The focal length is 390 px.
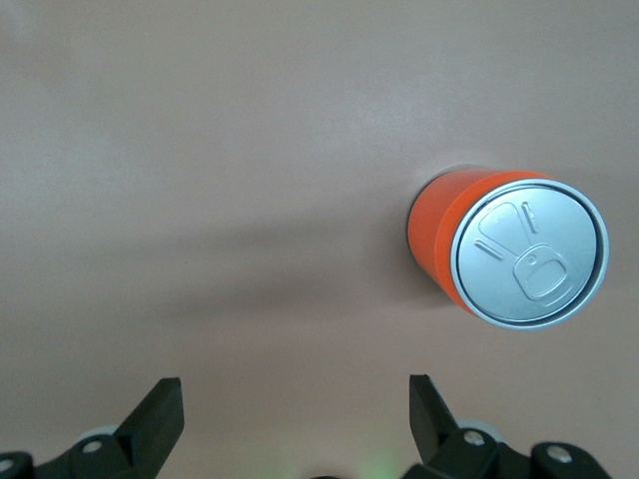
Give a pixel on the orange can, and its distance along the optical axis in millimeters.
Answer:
(508, 257), 413 millimeters

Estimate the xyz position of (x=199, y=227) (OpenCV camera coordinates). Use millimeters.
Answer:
(-195, -22, 614)

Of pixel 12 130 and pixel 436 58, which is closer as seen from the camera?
pixel 436 58

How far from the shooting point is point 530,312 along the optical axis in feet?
1.387

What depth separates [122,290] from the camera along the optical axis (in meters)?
0.639

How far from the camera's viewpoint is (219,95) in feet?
1.881

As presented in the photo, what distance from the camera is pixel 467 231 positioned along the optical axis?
1.351 ft

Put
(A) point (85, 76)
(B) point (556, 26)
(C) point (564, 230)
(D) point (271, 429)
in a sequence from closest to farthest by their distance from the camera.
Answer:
(C) point (564, 230) → (B) point (556, 26) → (A) point (85, 76) → (D) point (271, 429)

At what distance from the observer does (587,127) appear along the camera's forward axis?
22.11 inches

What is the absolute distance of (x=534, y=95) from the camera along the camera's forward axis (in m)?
0.556

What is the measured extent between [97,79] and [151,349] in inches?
17.31

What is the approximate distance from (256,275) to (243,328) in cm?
9.5

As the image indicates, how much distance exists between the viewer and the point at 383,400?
66.3 cm

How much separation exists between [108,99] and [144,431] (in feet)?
1.965

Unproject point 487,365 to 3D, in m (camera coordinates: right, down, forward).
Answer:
(0.277, 0.209, 0.642)

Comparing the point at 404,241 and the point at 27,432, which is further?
the point at 27,432

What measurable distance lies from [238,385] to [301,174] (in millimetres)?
378

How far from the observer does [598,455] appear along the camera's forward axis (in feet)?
2.185
